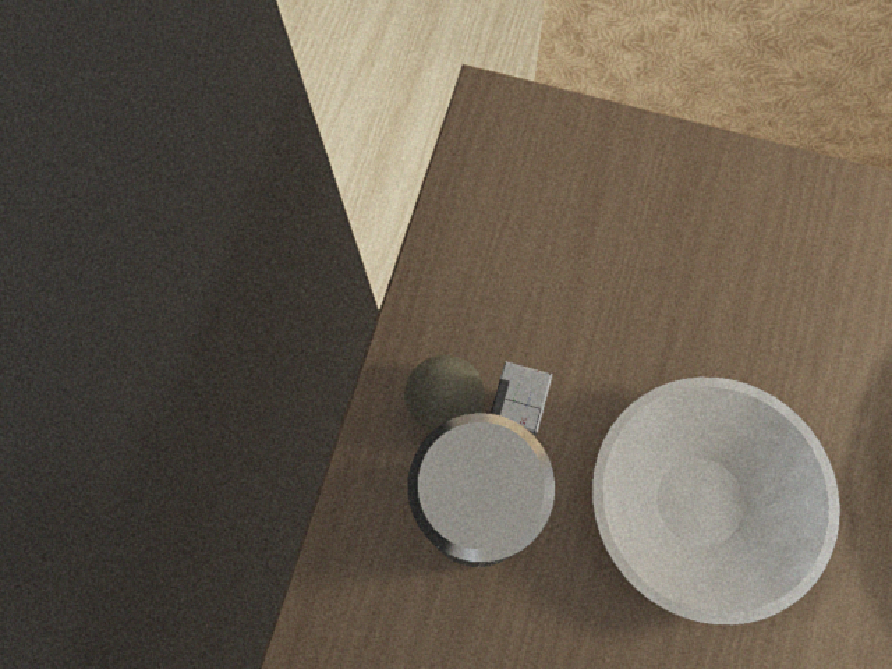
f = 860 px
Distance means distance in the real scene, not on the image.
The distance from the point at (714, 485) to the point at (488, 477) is 0.18 metres.
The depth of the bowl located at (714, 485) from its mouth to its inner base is 0.03 metres.
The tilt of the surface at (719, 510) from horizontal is 0°.
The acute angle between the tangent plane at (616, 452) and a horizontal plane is 44°.
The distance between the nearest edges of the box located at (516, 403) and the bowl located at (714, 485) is 0.03 metres.
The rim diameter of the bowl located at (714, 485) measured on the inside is 0.11 metres.
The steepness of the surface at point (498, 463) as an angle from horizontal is 0°.
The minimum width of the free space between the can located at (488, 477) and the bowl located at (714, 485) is 0.03 metres.
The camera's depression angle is 74°.
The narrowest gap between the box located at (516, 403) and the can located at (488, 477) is 0.01 metres.
